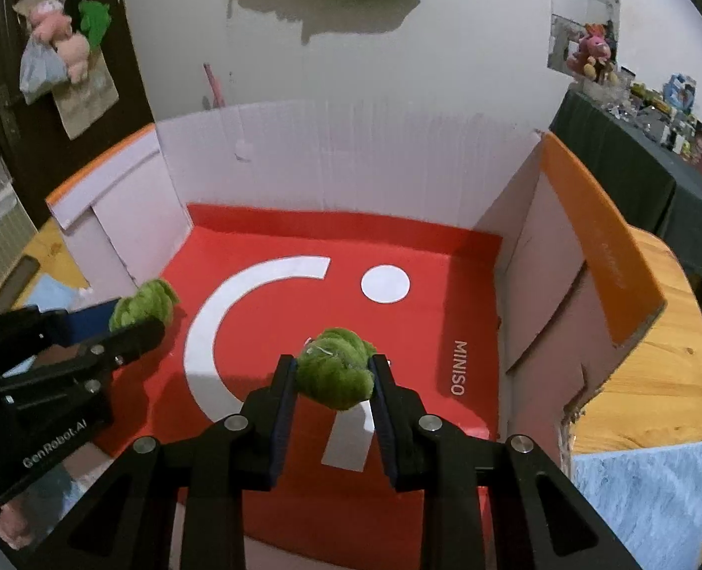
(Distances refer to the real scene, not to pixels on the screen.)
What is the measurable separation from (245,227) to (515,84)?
112.0cm

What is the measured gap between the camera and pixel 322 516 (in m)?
0.111

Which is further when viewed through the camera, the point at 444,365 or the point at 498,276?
the point at 498,276

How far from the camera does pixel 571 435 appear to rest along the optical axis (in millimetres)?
86

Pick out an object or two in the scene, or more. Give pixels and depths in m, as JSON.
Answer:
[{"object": "box floor", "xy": [433, 317], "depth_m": 0.186}]

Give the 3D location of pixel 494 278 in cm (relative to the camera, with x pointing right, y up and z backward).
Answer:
(10.2, 0.5, -20.1)

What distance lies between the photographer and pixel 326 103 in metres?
0.164

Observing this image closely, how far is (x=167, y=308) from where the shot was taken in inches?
6.09

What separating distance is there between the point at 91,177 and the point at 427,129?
0.706 feet

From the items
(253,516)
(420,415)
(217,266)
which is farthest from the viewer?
(217,266)

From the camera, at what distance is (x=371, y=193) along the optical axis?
0.201 m

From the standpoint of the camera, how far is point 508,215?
179 millimetres

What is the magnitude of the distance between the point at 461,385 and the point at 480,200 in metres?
0.113

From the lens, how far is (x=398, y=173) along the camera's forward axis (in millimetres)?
185

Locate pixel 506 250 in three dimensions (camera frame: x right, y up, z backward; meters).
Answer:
(0.109, 0.024, -0.194)

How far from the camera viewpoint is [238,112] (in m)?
0.177

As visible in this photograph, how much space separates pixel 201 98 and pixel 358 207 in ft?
4.475

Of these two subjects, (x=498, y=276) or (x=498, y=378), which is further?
(x=498, y=276)
